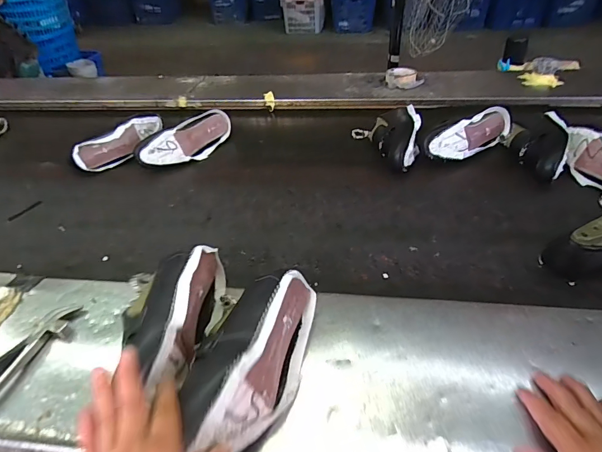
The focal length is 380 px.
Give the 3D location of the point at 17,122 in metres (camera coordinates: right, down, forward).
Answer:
(-0.835, -0.304, 1.110)

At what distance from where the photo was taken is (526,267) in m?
0.589

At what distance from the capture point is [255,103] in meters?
1.098

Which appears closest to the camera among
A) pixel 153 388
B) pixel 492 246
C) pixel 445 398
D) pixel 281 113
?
pixel 153 388

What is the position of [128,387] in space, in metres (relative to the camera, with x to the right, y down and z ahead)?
(-0.147, 0.138, 0.323)

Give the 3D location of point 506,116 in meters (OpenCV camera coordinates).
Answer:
(0.467, -0.250, 0.873)

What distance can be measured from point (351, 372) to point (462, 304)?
0.563 feet

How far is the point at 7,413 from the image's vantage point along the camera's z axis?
420 mm

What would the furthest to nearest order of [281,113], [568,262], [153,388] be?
[281,113]
[568,262]
[153,388]

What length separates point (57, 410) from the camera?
0.422 m

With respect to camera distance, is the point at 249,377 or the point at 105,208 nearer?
the point at 249,377

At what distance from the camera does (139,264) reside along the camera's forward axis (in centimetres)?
63.9

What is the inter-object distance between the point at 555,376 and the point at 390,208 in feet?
1.229

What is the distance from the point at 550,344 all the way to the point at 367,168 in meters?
0.489

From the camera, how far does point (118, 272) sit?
62.7cm

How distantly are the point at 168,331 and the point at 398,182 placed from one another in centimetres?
54.6

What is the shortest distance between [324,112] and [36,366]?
87.6 centimetres

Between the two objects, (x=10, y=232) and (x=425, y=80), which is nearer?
(x=10, y=232)

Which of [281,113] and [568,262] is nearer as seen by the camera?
[568,262]

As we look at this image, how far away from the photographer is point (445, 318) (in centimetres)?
48.0

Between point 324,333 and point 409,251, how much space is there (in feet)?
0.772

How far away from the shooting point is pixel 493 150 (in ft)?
2.814

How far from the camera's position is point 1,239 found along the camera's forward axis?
2.331 feet
